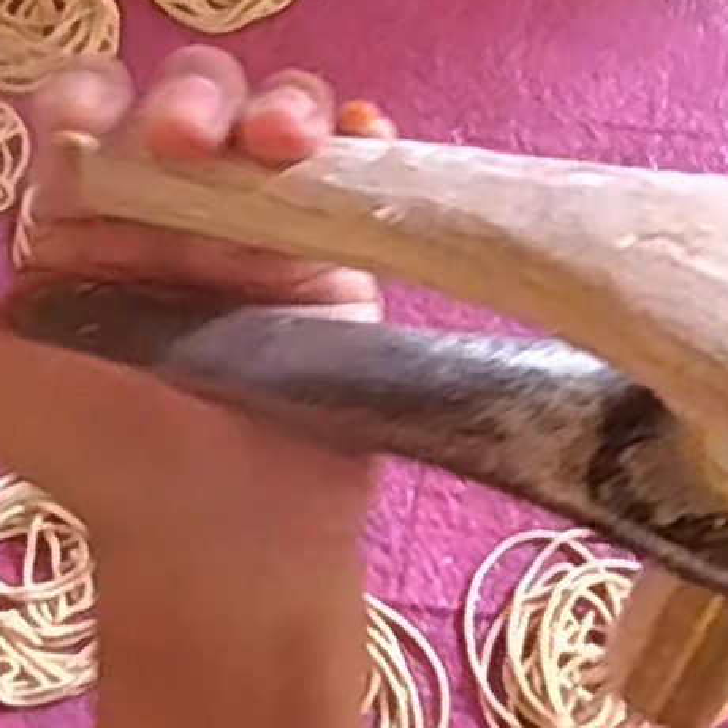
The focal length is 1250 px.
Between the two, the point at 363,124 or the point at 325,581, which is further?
the point at 325,581

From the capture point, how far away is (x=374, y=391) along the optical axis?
262 millimetres

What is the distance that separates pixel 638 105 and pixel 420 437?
25.3 centimetres

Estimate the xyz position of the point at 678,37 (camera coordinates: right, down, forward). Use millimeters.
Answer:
(120, -125, 476)

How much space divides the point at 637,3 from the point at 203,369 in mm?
294

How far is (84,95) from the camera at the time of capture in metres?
0.229

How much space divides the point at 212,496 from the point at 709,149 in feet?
0.910

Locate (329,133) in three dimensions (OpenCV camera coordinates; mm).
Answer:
(-6, -44, 235)

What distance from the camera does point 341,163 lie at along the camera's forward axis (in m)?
0.230

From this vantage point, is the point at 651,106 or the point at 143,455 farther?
the point at 651,106

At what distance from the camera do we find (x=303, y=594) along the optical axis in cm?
26.4

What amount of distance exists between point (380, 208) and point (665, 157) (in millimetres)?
257

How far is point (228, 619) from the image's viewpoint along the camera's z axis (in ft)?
0.836

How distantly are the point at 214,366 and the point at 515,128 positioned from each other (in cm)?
23.0

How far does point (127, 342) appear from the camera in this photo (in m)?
0.266

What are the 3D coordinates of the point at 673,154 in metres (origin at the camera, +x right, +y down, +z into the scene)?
(0.112, -0.076, 0.455)

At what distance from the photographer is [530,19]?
1.569ft

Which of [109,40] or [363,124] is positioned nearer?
[363,124]

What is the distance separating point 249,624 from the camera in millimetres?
256

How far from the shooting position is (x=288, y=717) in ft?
0.860

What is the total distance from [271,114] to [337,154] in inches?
0.57

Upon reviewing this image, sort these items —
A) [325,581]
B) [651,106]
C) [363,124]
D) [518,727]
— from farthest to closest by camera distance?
[651,106], [518,727], [325,581], [363,124]

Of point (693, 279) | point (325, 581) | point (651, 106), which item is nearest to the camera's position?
point (693, 279)
